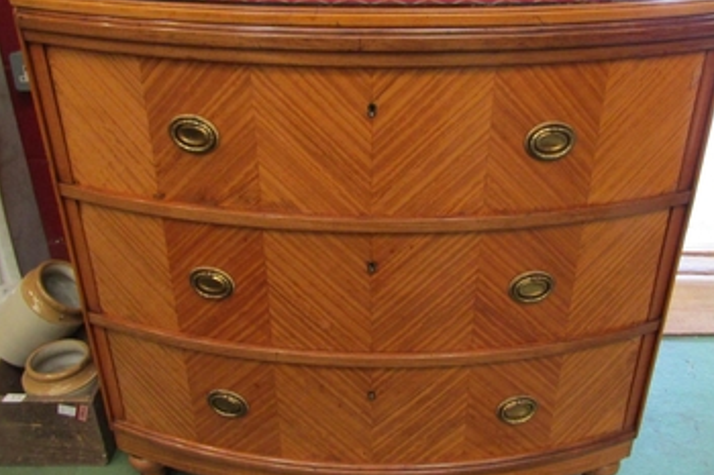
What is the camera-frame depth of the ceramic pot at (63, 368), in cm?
153.8
